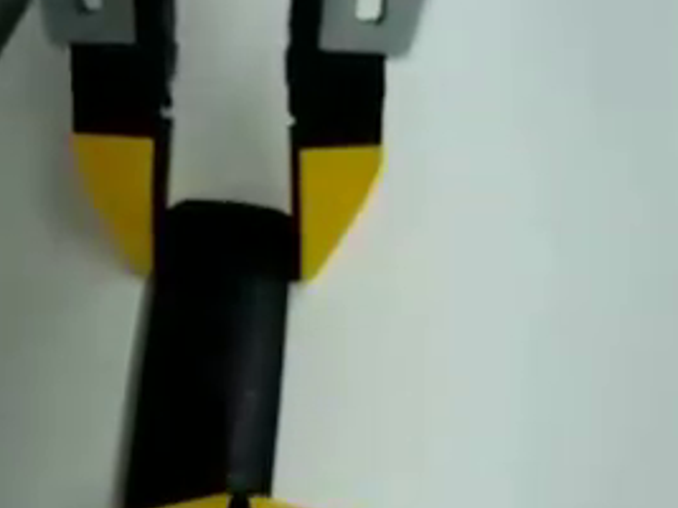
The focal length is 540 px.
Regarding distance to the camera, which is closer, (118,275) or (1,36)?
(118,275)

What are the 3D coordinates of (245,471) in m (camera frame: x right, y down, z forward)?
(-0.024, 0.060, 0.137)

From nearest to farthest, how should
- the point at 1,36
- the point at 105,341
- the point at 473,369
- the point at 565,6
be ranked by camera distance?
the point at 105,341 < the point at 473,369 < the point at 1,36 < the point at 565,6

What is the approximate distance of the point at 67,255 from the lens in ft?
0.501

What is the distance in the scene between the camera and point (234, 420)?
0.141m

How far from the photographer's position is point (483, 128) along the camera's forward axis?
0.204m

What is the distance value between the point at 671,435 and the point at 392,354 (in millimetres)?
124

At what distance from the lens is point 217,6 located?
0.202m

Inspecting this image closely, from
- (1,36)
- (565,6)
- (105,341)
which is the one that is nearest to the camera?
(105,341)

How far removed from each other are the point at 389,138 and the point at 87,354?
0.415 feet

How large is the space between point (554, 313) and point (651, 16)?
227 millimetres

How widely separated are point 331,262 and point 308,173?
0.127ft

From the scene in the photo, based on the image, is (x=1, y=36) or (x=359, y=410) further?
(x=1, y=36)

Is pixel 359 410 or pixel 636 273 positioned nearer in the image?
pixel 359 410

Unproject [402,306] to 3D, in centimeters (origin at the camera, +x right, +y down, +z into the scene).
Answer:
(2.0, 1.6, 17.0)

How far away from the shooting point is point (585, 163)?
210 mm

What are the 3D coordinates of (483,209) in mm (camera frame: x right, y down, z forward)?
(53, -15, 190)

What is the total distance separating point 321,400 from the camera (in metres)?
0.154

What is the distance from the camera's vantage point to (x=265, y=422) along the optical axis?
14.5 centimetres

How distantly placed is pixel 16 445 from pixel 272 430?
0.076 m

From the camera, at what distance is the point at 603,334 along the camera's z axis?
182 millimetres

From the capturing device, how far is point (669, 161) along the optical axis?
0.226m

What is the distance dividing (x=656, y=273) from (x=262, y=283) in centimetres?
16.3
